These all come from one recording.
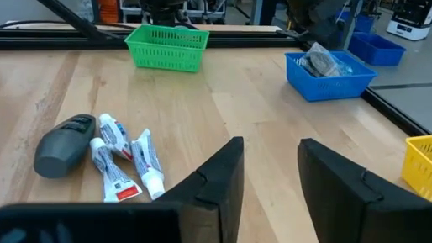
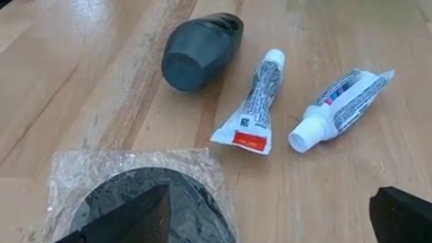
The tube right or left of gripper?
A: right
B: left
A: right
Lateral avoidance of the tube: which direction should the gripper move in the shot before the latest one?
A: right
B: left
A: right
